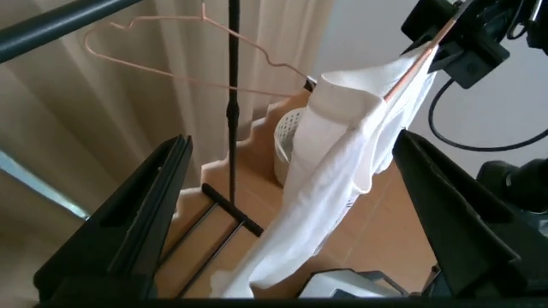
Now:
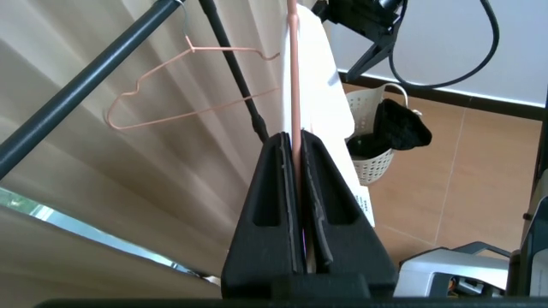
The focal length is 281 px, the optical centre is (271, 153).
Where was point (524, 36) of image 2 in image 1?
[467, 114]
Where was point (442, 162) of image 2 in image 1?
[372, 195]
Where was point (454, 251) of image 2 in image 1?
[358, 274]
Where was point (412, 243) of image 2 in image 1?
[325, 258]
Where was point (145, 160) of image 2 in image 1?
[102, 107]
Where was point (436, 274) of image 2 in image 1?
[338, 290]
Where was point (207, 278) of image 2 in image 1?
hidden
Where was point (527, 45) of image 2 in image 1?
[466, 122]
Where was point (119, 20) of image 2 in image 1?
out of view
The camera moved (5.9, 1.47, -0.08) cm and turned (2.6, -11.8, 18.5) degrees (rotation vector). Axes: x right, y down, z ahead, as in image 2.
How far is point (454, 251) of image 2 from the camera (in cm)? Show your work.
Match in image 1: (358, 274)
Lens distortion: small
Without the rotation = (358, 274) rotated by (-2.6, 11.8, -18.5) degrees = (471, 255)
Parallax in x = 471 - 454 = 17 px
Pixels from centre = 471 - 271 = 200 px
Depth = (focal length * move right - pixels from centre * move ahead) / parallax = (281 * 5.9 - 200 * (-0.08)) / 17 = (1657.9 - (-16)) / 17 = 1673.9 / 17 = 98.5 cm
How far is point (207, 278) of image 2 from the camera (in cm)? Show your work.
Match in image 1: hidden, so can't triangulate
Depth: about 117.3 cm
